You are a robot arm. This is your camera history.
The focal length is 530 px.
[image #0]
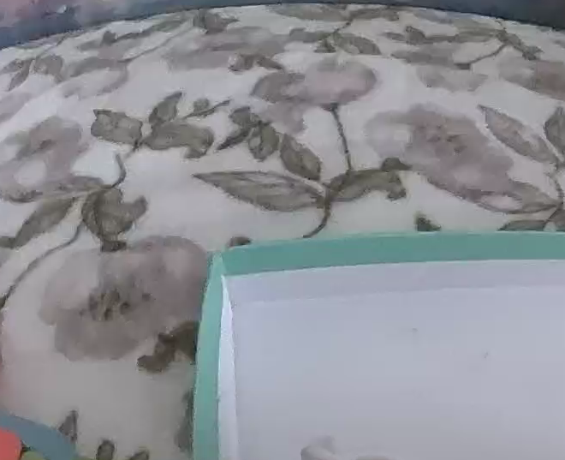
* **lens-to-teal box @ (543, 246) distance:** 0.182 meters
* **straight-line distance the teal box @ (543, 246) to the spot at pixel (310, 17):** 0.254 meters
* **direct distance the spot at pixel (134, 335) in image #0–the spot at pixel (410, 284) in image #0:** 0.106 meters
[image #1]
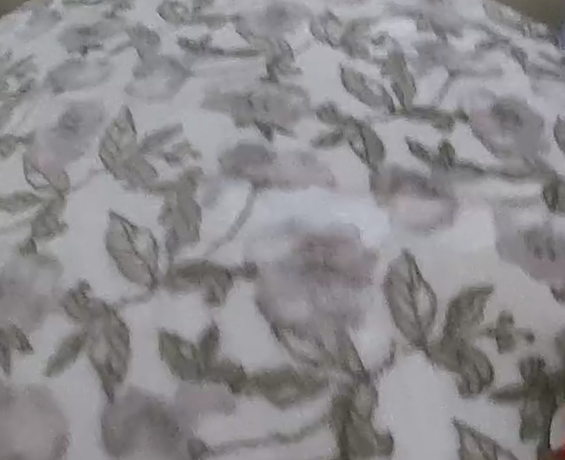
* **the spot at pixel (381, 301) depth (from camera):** 0.247 meters
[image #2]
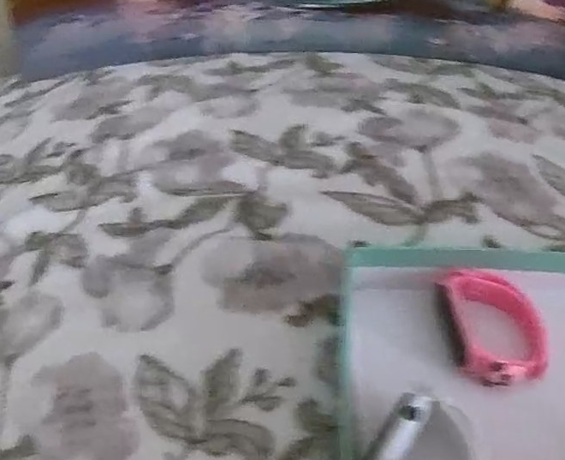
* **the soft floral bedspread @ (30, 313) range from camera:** 0.289 meters
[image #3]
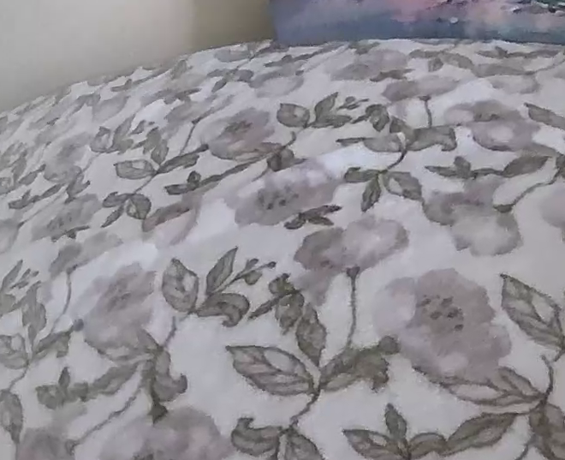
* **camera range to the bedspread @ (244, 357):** 0.285 meters
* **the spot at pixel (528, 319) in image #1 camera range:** 0.240 meters
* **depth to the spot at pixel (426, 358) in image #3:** 0.254 meters
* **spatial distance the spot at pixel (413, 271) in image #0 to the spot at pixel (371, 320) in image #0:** 0.024 meters
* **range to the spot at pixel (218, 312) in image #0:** 0.166 meters
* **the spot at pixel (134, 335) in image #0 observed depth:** 0.193 meters
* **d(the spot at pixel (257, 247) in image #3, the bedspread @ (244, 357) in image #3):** 0.085 meters
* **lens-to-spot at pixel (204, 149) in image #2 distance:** 0.375 meters
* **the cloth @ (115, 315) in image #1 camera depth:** 0.249 meters
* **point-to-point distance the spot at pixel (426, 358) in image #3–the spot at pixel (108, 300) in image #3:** 0.219 meters
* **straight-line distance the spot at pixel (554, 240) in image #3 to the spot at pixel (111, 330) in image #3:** 0.284 meters
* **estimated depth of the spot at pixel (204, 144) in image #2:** 0.379 meters
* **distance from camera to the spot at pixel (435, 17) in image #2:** 0.436 meters
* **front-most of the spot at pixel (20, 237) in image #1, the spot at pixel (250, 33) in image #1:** The spot at pixel (20, 237) in image #1
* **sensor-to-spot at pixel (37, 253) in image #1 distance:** 0.279 meters
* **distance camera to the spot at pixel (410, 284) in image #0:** 0.192 meters
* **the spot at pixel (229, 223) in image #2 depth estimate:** 0.318 meters
